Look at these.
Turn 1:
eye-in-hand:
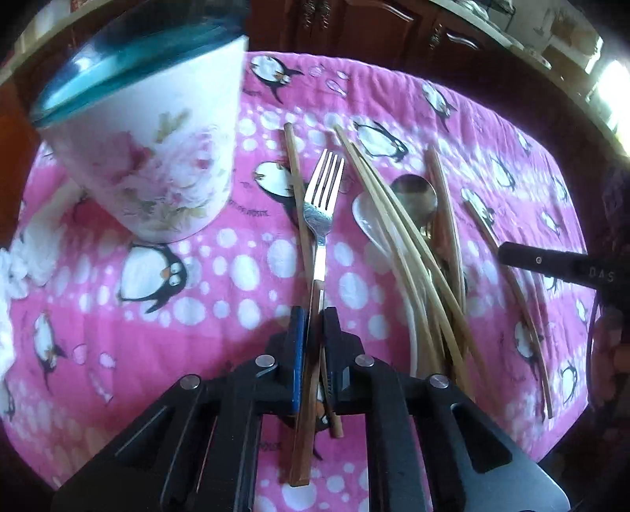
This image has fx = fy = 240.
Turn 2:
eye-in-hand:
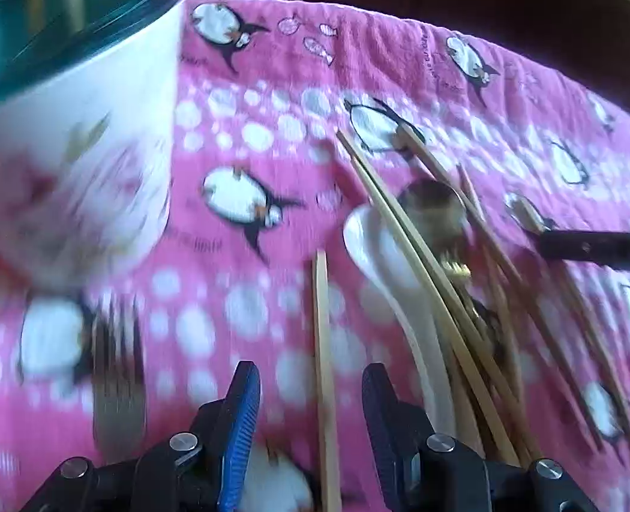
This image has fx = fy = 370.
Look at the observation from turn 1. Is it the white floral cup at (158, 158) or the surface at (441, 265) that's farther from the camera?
surface at (441, 265)
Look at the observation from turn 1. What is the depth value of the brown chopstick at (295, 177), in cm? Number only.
17.3
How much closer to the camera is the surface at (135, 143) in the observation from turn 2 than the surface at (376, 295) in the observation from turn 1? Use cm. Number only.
3.8
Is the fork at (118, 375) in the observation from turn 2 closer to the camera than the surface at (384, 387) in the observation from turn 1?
no
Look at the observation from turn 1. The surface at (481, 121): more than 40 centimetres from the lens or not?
no
